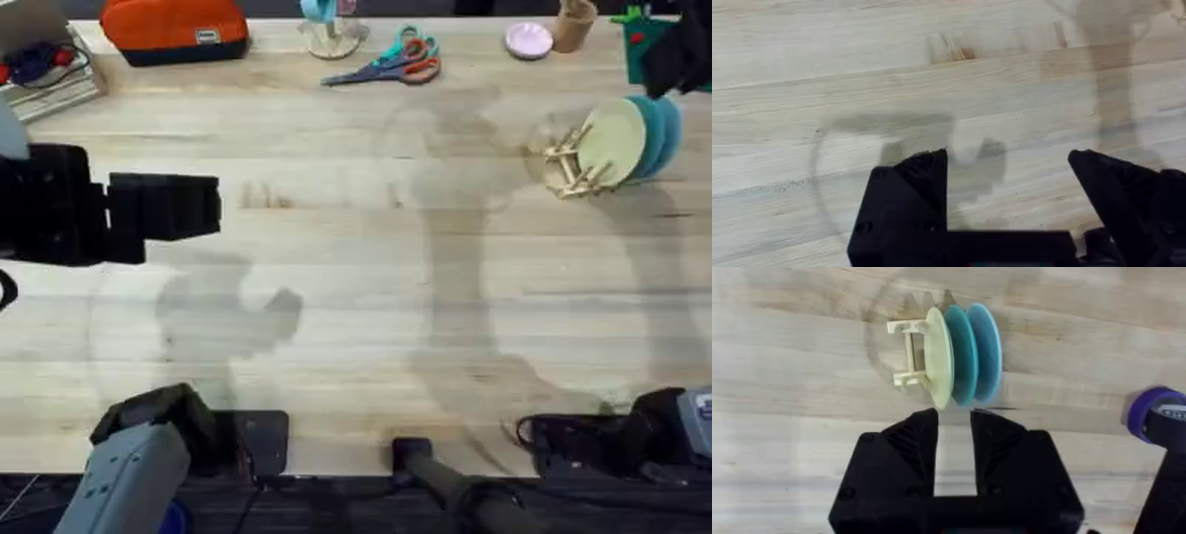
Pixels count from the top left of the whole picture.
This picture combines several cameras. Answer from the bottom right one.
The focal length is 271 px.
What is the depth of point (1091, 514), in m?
0.53
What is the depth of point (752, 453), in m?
0.37
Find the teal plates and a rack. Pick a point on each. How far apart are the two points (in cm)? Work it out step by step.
Teal plates: pixel (970, 349), depth ≈ 26.3 cm
Rack: pixel (910, 352), depth ≈ 35.9 cm
Gap across the image ≈ 7.5 cm
Depth gap = 35.9 − 26.3 = 9.6 cm
Total distance = √(gap across the image² + depth gap²) = √(7.5² + 9.6²) = 12.2 cm
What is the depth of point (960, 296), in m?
0.35
